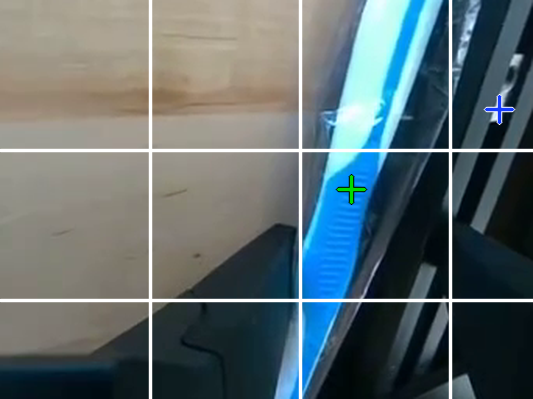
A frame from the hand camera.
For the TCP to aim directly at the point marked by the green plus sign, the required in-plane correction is 0.5 centimetres to the left and 1.8 centimetres up.
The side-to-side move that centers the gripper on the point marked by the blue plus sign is 2.6 centimetres to the right.
